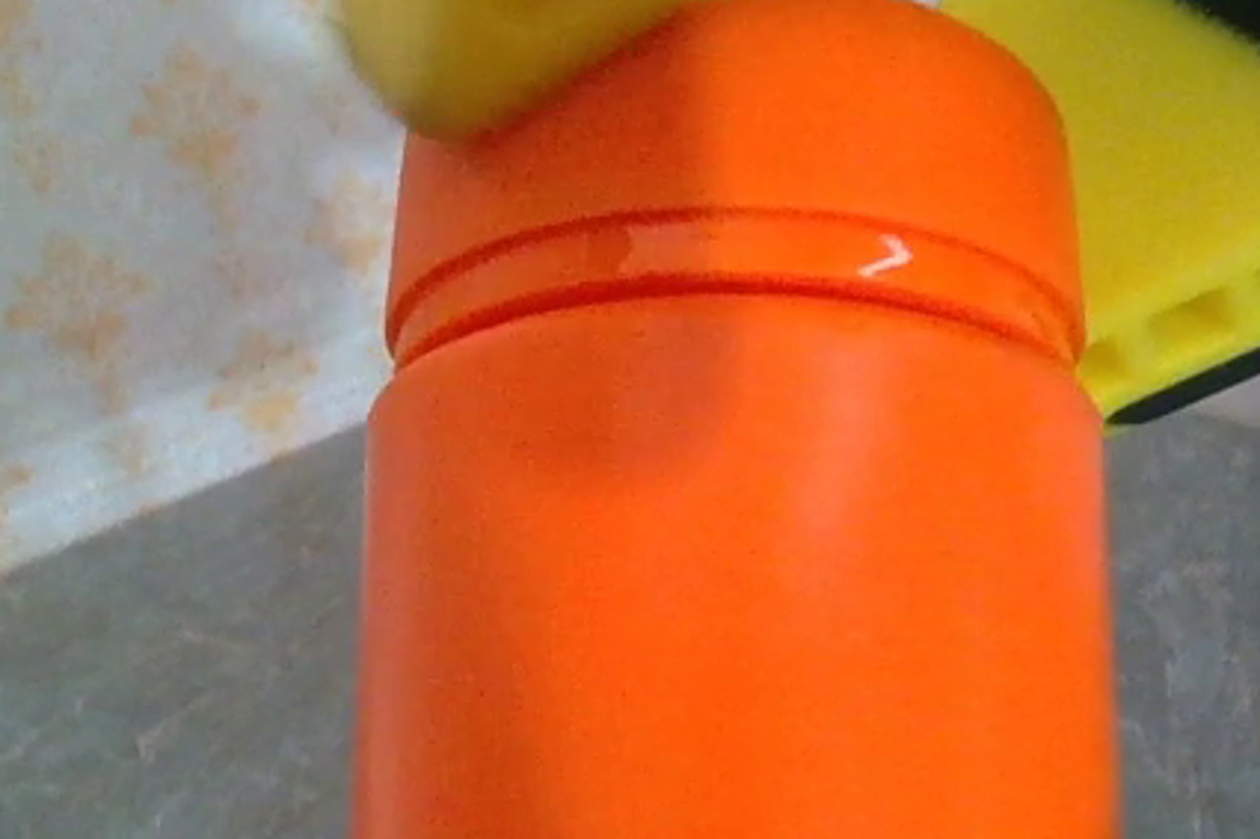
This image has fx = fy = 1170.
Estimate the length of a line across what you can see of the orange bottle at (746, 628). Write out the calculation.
Real size ≈ 4.6 cm
Edge pixels: (366, 628), (1107, 628)
Size in pixels = 1107 - 366 = 741 px
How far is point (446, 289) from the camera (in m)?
0.071
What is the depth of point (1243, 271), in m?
0.104
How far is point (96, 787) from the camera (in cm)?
36.9
